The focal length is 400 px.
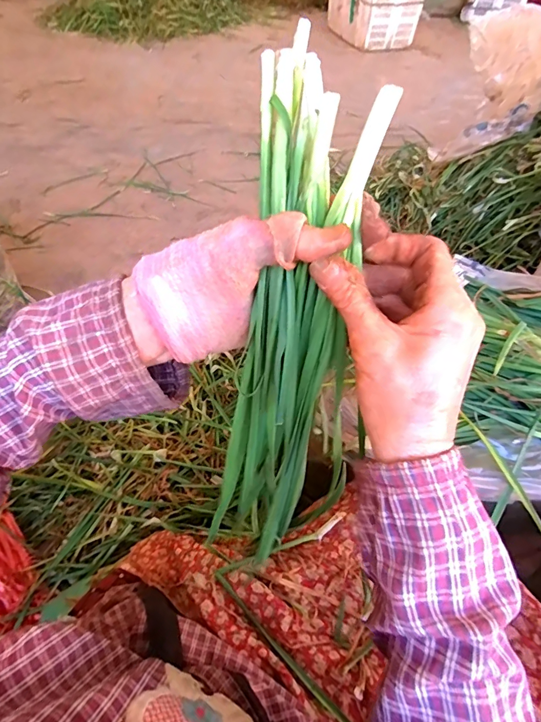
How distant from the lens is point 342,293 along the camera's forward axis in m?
0.22

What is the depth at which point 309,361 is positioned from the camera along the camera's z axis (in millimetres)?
268

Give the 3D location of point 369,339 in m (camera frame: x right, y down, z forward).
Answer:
(0.051, -0.011, 0.209)

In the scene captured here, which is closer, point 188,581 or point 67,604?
point 188,581

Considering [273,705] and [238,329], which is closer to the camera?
[238,329]

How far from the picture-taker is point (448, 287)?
208 millimetres

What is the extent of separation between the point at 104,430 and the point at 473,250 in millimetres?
1179

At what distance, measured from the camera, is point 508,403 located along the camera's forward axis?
0.50 meters

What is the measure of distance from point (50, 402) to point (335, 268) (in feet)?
0.67

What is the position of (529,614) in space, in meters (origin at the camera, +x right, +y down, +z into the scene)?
(0.249, 0.243, 0.388)

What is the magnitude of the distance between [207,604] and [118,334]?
34.1cm

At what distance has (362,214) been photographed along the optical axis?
21.5cm

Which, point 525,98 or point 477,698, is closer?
point 477,698

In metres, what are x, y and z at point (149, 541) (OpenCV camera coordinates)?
(-0.168, 0.250, 0.561)

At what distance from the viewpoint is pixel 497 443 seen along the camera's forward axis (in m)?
0.49

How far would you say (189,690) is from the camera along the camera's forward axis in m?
0.29

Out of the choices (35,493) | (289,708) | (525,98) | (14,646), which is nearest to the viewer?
(14,646)

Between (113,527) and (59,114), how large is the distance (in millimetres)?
2106

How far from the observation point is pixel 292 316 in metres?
0.25

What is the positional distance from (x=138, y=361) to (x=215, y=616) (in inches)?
12.88

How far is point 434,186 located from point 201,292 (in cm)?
148.2

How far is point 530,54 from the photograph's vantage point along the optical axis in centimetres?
128.5

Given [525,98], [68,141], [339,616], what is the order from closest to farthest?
[339,616], [525,98], [68,141]
